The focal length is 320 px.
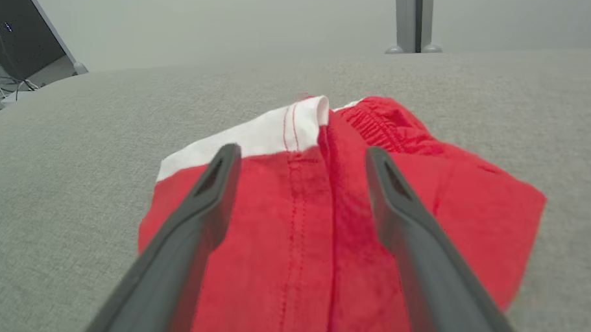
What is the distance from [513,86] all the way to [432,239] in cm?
23.8

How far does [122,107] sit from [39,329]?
24.7 centimetres

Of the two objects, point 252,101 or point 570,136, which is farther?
point 252,101

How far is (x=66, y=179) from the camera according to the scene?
27.0 cm

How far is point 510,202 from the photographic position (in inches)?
4.64

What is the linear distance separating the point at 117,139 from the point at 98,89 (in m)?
0.187

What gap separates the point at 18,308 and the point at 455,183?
0.797 ft

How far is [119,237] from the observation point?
0.684 feet

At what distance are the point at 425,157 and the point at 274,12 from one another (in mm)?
598

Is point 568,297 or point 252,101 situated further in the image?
point 252,101

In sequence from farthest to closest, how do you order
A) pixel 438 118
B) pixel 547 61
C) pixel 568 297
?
1. pixel 547 61
2. pixel 438 118
3. pixel 568 297

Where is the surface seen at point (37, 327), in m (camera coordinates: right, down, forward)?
(-0.138, 0.087, 0.177)

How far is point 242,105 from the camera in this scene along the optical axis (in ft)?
0.991

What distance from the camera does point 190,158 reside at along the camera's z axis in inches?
7.33

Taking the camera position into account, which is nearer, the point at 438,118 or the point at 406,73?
the point at 438,118

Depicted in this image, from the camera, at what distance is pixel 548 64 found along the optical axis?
0.264 meters

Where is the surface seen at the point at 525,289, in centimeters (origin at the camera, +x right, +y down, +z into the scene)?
(9.8, 5.3, 13.5)

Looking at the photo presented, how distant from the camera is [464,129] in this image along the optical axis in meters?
0.214

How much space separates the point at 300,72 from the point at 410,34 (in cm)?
36.1

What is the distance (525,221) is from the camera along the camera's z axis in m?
0.116

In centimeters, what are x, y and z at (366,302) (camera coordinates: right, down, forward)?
(2.3, 4.5, 10.7)

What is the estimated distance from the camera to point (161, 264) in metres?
0.068

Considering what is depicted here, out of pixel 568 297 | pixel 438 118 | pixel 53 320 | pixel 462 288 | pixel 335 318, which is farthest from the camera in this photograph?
pixel 438 118
